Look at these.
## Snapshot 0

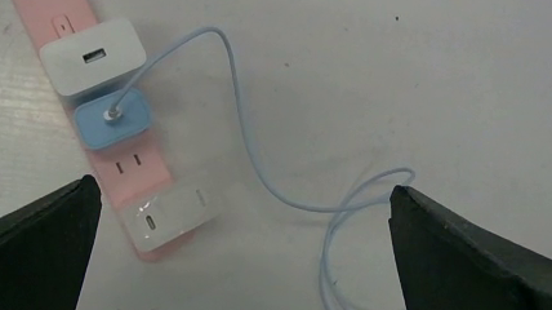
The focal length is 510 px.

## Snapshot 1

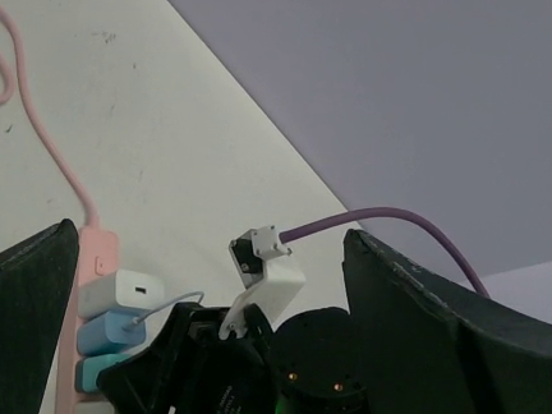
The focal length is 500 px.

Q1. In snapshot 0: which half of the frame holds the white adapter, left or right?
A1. left

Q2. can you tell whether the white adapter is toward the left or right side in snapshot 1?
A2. left

